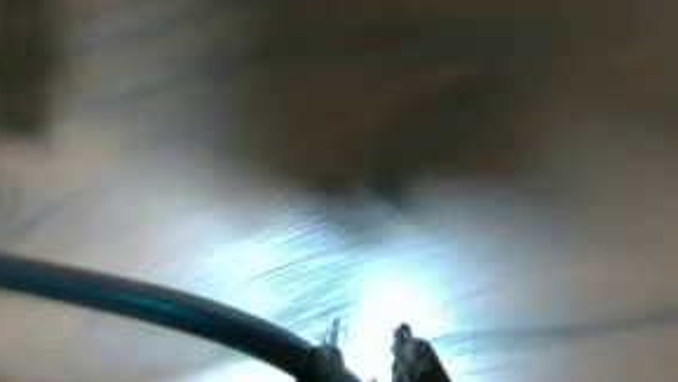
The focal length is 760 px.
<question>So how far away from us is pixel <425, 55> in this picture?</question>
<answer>119 mm</answer>
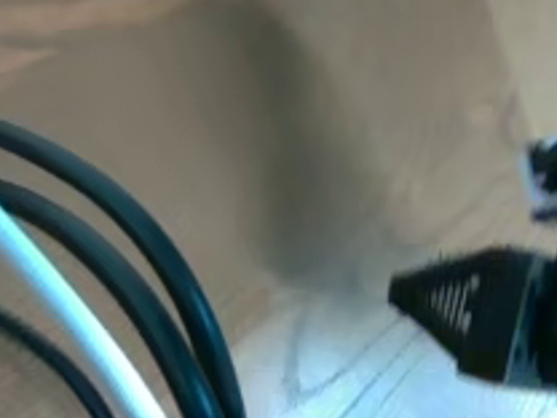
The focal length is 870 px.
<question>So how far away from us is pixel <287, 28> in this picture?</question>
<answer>561 mm</answer>
